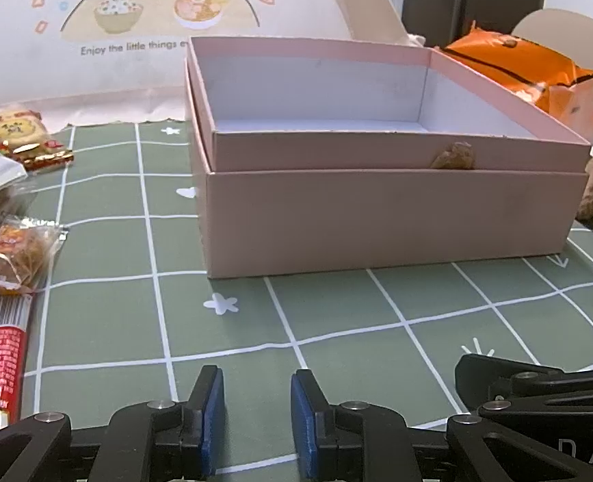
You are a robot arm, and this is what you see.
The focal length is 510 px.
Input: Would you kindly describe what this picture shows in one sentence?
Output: A black gripper with blue-lined fingers faces a pink box on a green table covering, with wrapped snacks on the left and an orange package behind on the right.
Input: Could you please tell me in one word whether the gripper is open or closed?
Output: Open
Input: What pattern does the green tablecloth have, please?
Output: White grid lines with small white motifs
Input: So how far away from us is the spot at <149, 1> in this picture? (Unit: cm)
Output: 39.3 cm
